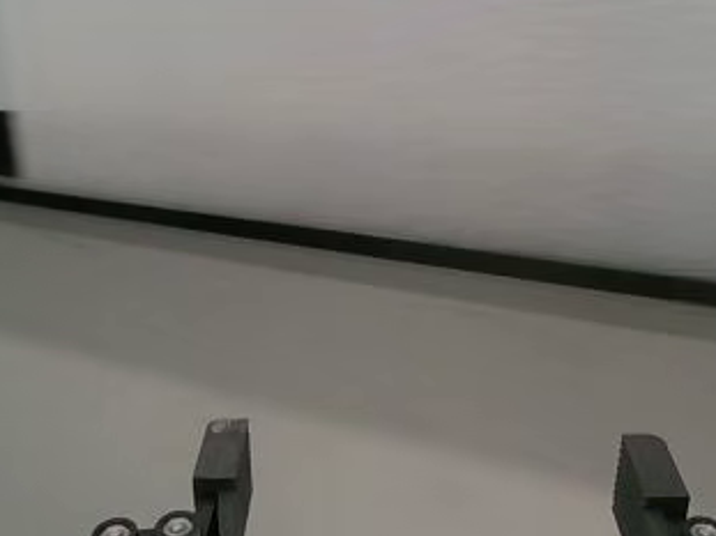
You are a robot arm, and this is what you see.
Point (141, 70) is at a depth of 0.492 metres.
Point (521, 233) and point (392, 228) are 0.066 metres apart.
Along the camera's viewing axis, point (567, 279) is 0.412 metres out.
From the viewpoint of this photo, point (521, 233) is 0.421 metres away.
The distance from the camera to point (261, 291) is 0.528 metres.
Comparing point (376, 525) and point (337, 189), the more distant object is point (376, 525).
